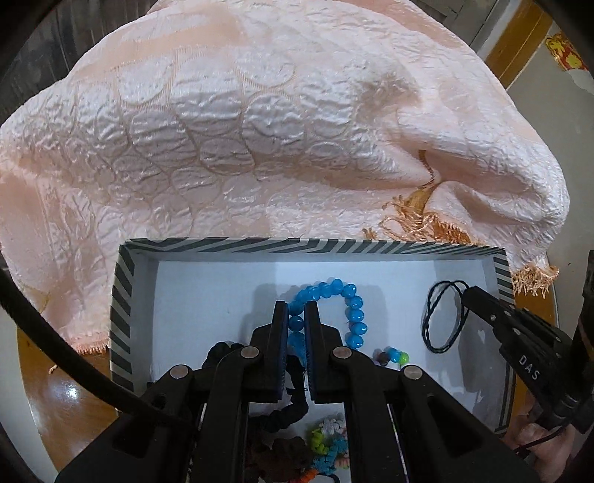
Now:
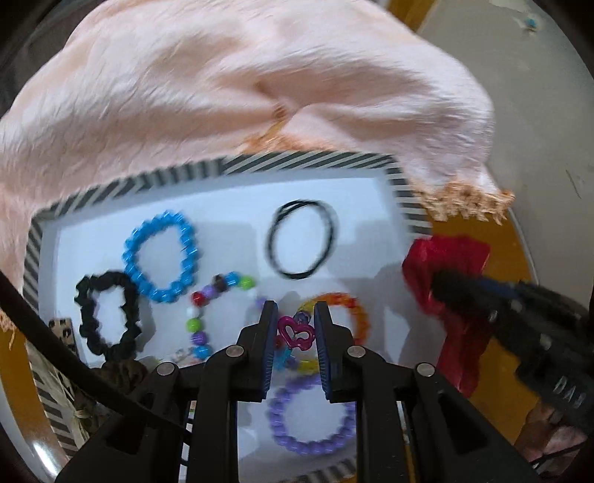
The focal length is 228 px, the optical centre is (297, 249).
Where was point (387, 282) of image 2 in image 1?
[478, 353]
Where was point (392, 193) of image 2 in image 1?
[494, 278]
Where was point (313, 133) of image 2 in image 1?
[452, 212]
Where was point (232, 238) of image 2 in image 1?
[392, 315]
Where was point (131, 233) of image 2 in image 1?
[286, 295]
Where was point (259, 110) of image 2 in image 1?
[418, 180]
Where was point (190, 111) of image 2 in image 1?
[378, 173]
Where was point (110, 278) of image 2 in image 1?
hidden
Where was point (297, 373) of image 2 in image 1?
hidden
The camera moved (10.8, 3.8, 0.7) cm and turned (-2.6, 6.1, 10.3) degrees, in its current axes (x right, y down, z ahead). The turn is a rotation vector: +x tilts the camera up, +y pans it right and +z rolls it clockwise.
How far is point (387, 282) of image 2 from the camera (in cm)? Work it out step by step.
Same point in image 1: (478, 353)
Lens distortion: too large to triangulate
Depth: about 17.6 cm
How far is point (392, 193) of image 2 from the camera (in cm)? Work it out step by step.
Same point in image 1: (494, 278)
Lens distortion: too large to triangulate
Depth: about 19.3 cm
